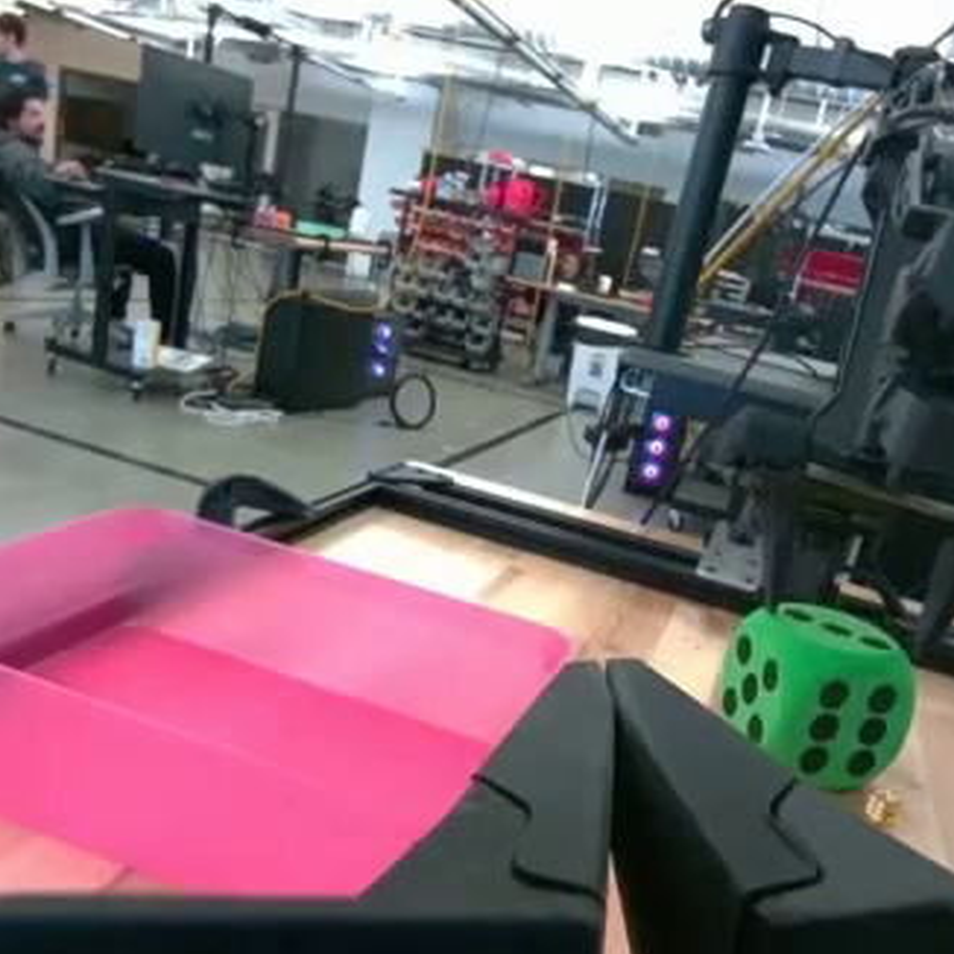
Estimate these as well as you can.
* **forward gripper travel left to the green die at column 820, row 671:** 30.2 cm
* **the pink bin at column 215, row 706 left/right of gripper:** Left
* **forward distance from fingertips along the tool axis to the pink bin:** 30.7 cm
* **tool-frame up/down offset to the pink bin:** Down: 18.2 cm
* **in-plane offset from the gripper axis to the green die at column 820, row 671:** Right: 13.1 cm; down: 16.0 cm
